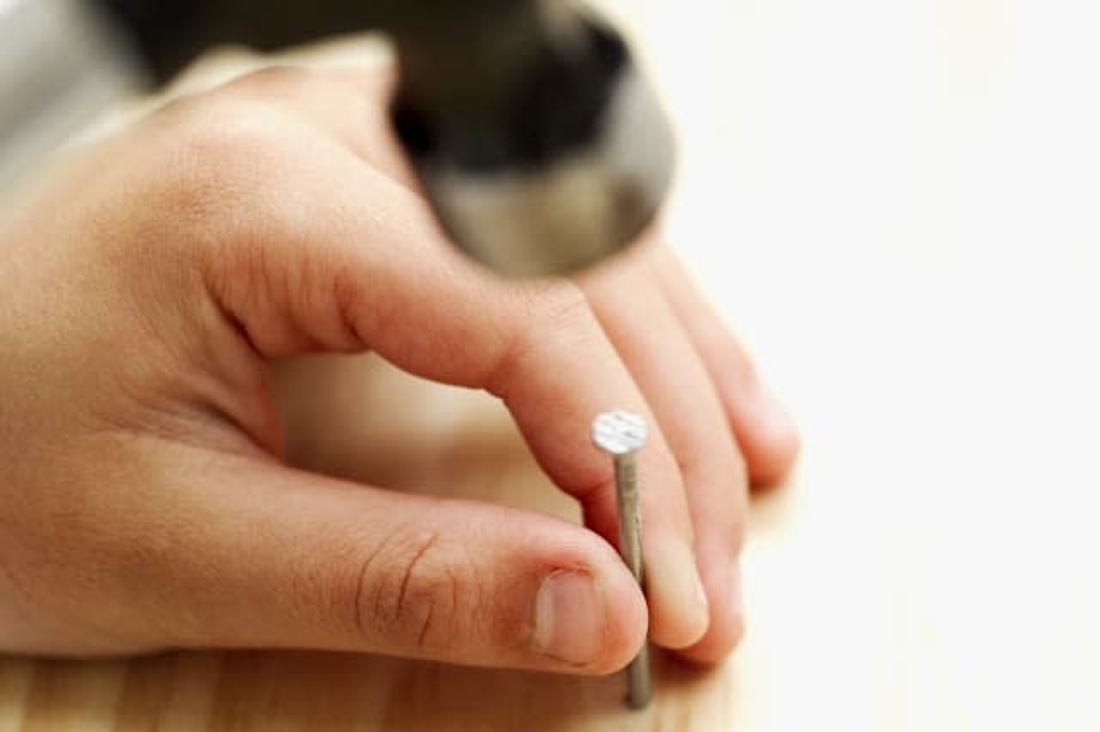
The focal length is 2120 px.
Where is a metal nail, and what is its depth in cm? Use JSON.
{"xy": [629, 521], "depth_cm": 29.1}
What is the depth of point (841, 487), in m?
0.337
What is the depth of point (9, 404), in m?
0.311
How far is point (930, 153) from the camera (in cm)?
39.3
